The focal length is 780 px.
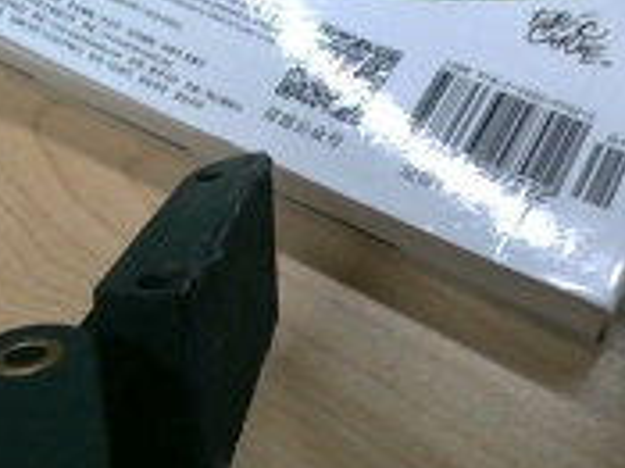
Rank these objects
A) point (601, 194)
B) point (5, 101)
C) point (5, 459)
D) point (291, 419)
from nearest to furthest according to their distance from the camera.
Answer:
point (5, 459)
point (601, 194)
point (291, 419)
point (5, 101)

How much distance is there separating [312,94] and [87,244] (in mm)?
48

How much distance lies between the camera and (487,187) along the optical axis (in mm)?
90

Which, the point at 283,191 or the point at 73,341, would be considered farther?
the point at 283,191

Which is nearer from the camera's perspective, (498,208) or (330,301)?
(498,208)

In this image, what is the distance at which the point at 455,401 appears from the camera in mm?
106

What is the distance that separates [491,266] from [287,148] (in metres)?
0.030

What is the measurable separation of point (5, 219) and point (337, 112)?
0.063 meters

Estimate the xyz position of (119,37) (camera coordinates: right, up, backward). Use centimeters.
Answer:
(-2.7, 2.8, -11.3)

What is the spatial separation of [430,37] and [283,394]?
53mm

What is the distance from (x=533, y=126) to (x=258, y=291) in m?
0.038

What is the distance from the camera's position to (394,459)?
104mm

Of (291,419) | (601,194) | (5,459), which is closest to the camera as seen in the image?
(5,459)

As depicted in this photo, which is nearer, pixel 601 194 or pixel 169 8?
pixel 601 194

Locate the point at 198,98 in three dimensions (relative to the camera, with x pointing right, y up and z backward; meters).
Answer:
(-0.015, 0.018, -0.105)

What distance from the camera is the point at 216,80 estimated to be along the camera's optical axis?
0.105 m

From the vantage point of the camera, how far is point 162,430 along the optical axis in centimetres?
7.2

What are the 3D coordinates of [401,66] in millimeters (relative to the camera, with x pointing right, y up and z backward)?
(12, 22, -99)

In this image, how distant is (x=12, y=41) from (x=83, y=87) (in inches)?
0.62

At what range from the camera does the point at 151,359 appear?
0.230 feet

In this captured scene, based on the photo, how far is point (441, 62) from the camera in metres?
0.098

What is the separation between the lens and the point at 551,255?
85 mm

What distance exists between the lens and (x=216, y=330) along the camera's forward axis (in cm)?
7.6
